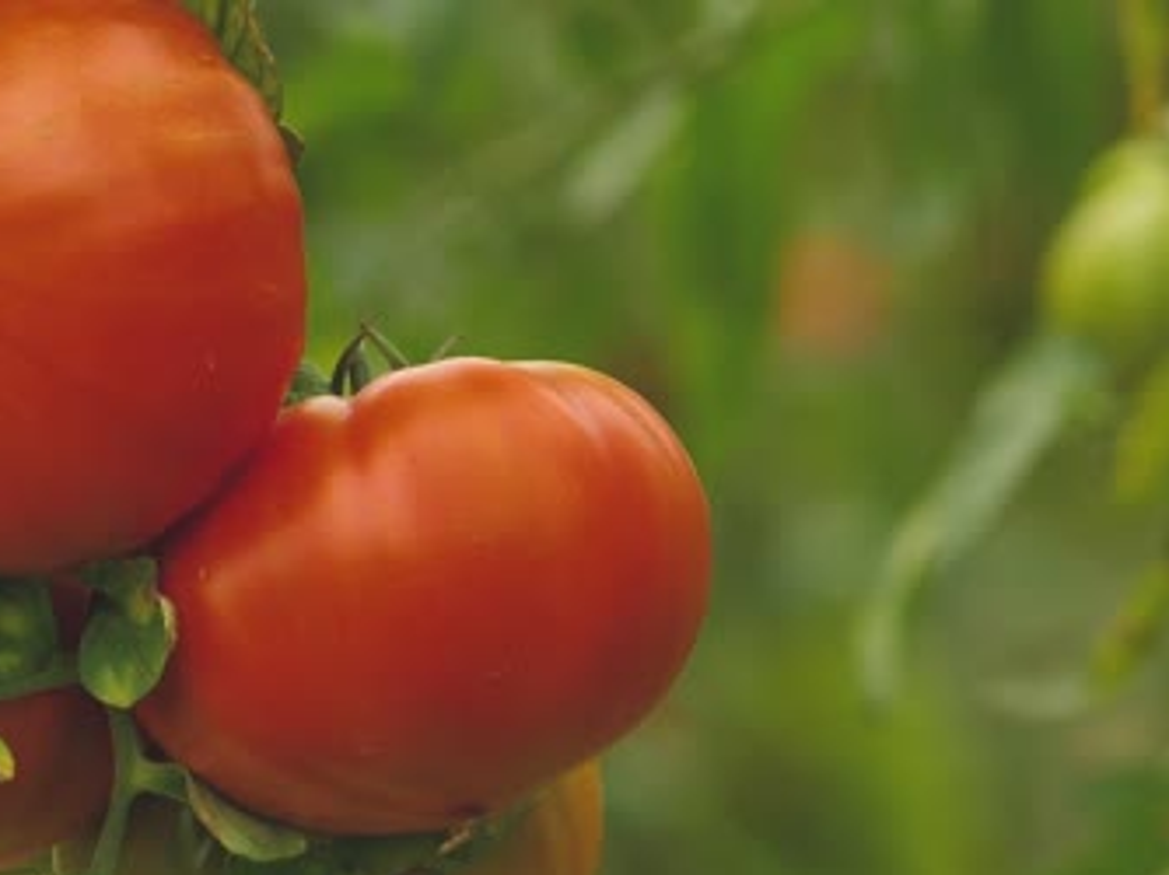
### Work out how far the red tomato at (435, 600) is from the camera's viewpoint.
72.9 cm

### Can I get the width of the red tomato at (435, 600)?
8.8 cm

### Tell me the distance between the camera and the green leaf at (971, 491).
119.9 cm

